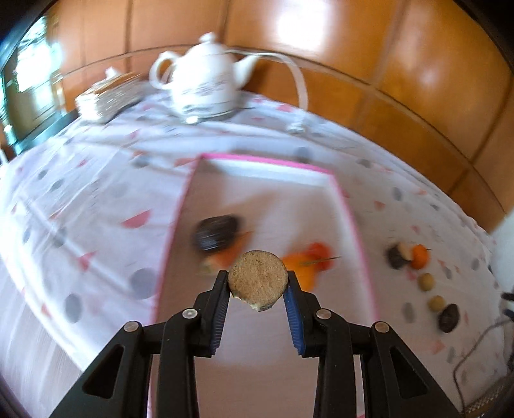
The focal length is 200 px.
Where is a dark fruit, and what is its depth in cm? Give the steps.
Pixel: (215, 234)
Edges: (194, 238), (237, 230)
Span in pixels = √((237 - 194)² + (238 - 230)²) = 44 px
Physical span ≈ 4.0 cm
Depth = focal length · physical span / span in pixels = 200 · 4.0 / 44 = 18.2 cm
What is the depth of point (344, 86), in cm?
34.2
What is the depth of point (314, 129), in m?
0.417
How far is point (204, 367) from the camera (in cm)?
12.5
